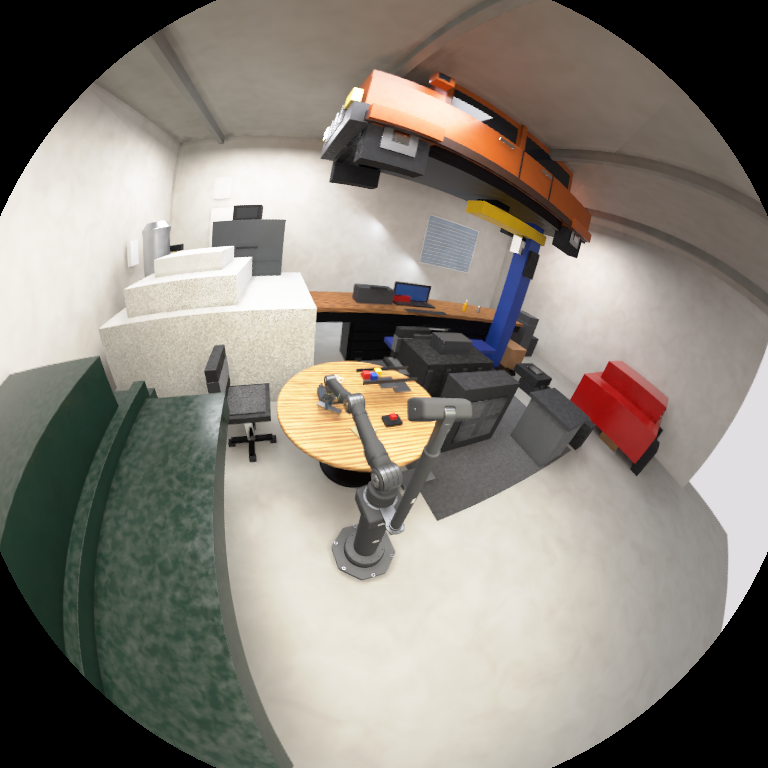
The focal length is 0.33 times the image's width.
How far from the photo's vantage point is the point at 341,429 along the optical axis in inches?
65.78

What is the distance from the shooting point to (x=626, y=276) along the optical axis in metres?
3.469

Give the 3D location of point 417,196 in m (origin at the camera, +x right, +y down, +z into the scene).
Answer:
(0.814, -4.558, 4.930)

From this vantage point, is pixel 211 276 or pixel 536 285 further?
pixel 536 285

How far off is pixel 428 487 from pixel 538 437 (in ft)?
5.149

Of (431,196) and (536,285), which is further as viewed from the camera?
(536,285)

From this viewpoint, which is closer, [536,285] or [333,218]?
[333,218]

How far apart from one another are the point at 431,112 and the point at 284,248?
4.224 meters

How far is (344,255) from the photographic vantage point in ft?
17.278

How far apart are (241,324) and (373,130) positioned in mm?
2237

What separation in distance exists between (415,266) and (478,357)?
4.196m

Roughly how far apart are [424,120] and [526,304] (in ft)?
20.954

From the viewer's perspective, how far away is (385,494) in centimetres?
106.7

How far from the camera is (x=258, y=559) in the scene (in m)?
1.366

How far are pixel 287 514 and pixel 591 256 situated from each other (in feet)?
25.188

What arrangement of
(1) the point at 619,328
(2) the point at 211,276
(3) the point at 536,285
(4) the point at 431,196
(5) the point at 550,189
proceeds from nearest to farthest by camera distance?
1. (2) the point at 211,276
2. (5) the point at 550,189
3. (1) the point at 619,328
4. (4) the point at 431,196
5. (3) the point at 536,285

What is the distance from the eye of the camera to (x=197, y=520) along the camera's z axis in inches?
28.10

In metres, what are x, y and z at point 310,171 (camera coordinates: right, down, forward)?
(-1.541, -4.455, 3.817)

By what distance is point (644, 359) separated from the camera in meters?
3.400

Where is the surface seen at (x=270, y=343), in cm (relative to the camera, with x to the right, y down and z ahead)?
(-119.2, -42.5, 244.9)

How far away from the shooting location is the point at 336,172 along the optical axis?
95.66 inches

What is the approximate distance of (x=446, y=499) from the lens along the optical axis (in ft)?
7.028

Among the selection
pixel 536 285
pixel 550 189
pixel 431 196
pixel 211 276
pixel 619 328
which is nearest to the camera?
pixel 211 276
